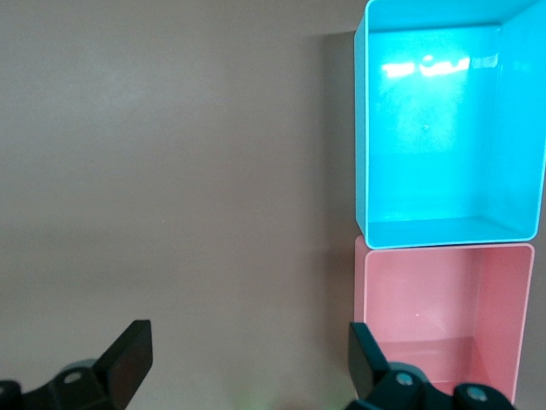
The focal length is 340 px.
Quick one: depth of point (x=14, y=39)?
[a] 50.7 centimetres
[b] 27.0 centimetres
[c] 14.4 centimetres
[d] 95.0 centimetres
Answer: a
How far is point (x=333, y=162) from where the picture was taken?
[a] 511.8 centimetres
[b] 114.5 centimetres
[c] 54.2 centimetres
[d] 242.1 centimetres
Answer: c
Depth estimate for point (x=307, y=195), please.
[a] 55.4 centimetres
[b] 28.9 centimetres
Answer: a
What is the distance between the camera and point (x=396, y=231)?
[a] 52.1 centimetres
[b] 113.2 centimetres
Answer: a
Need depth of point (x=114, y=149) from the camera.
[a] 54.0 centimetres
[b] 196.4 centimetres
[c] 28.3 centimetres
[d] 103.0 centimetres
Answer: a
